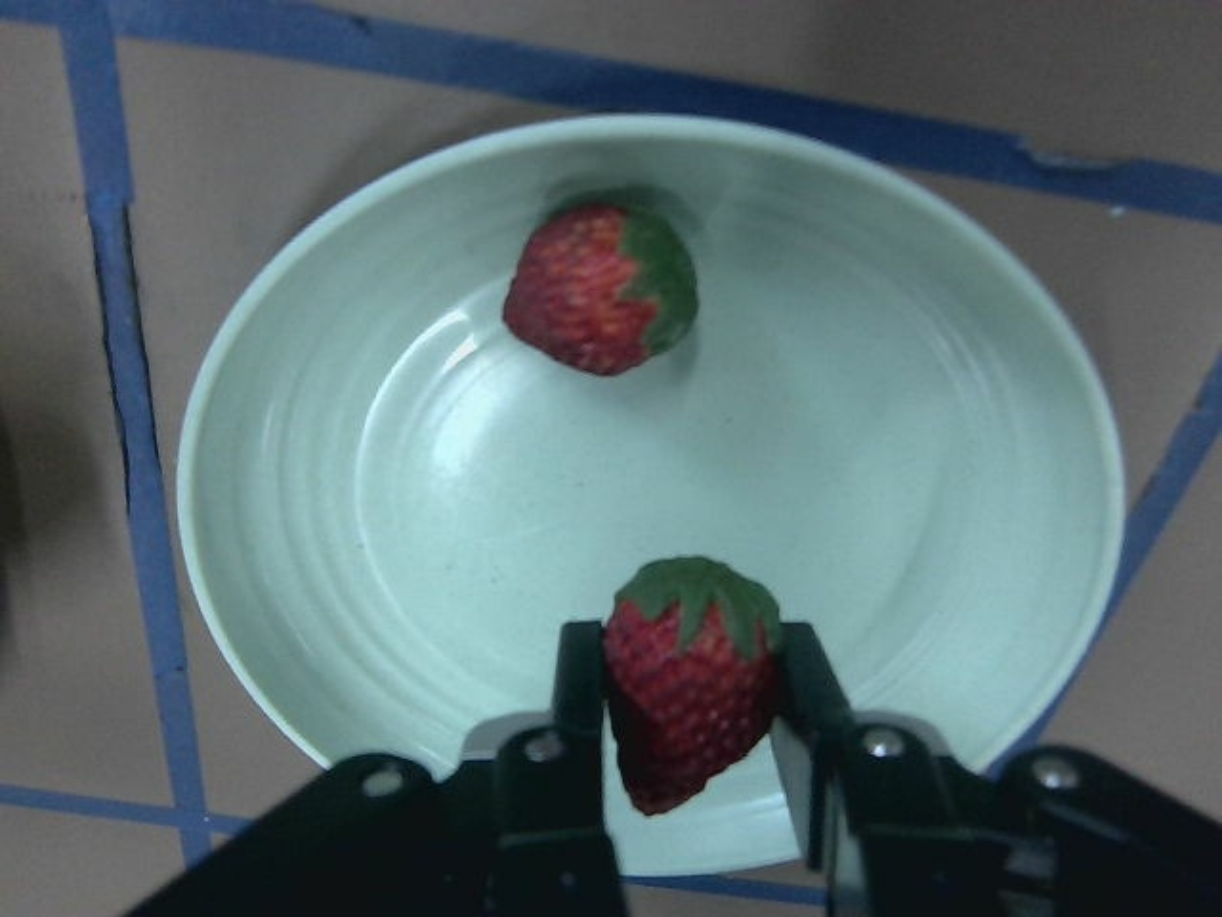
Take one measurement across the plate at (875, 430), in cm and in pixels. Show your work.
Actual span: about 18.4 cm
Edges: (181, 452), (1115, 435)
Span in pixels = sqrt((1115 - 181)^2 + (452 - 435)^2) = 934 px
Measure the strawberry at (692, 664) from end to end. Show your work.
Actual span: about 3.5 cm
Edges: (692, 558), (692, 795)
Span in pixels = 795 - 558 = 237 px
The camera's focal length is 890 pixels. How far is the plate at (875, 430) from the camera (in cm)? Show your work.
Distance from the camera = focal length * actual span / span in pixels = 890 * 18.4 / 934 = 17.5 cm
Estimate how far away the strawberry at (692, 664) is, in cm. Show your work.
Distance from the camera = focal length * actual span / span in pixels = 890 * 3.5 / 237 = 13.1 cm
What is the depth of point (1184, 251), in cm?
18.2
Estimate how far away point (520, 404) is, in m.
0.194
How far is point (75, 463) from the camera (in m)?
0.214
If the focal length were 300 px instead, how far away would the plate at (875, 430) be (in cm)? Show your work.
Distance from the camera = focal length * actual span / span in pixels = 300 * 18.4 / 934 = 5.9 cm
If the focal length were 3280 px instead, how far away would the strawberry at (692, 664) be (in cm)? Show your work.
Distance from the camera = focal length * actual span / span in pixels = 3280 * 3.5 / 237 = 48.4 cm
